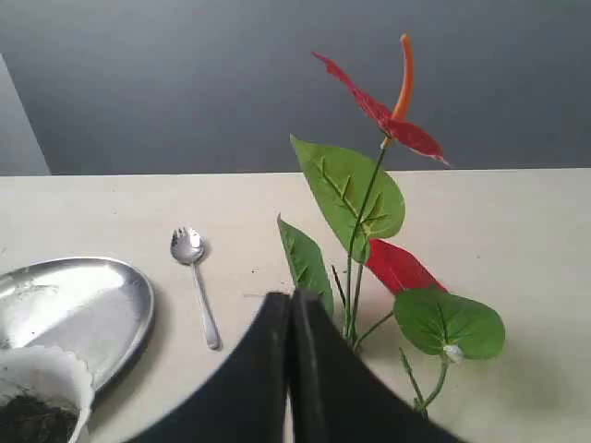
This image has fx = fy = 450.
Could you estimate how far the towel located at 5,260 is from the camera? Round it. The camera can't see the towel from here.
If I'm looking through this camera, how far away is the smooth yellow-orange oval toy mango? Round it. I can't tell, because I don't see any smooth yellow-orange oval toy mango.
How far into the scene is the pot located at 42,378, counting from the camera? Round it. Around 29cm.
